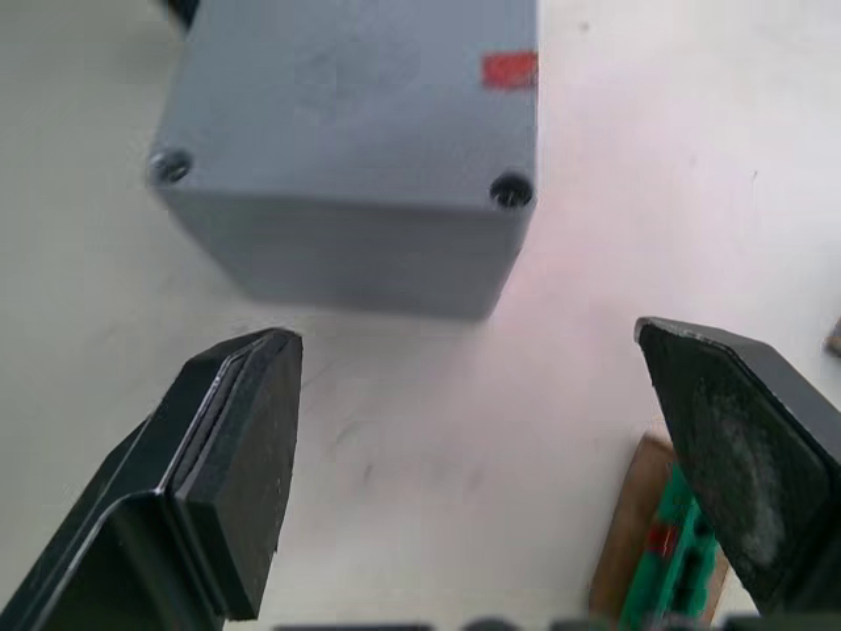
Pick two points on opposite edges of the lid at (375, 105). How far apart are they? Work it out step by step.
Real size ≈ 7.0 cm
Edges: (167, 105), (535, 105)
Size in pixels = 535 − 167 = 368 px
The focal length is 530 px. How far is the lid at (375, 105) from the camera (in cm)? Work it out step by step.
Depth = focal length × real size / size in pixels = 530 × 7.0 / 368 = 10.1 cm
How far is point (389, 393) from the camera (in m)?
0.14
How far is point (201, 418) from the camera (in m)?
0.07
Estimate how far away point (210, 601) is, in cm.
6.6
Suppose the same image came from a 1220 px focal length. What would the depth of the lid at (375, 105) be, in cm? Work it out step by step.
Depth = focal length × real size / size in pixels = 1220 × 7.0 / 368 = 23.2 cm
